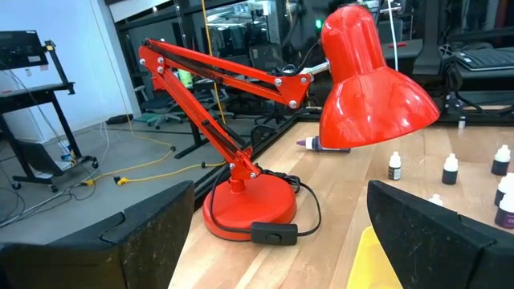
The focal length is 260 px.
- the big red lamp shade seen at [379, 107] height off gripper centerline, wrist view: up: 0.3 inches
- approach-axis distance from the fingertips to the bottle seen at [395, 160]: 11.9 inches
- camera depth of the big red lamp shade seen at [379, 107]: 9.4 inches
- hand lateral shift for the big red lamp shade seen at [379, 107]: right: 4.0 inches
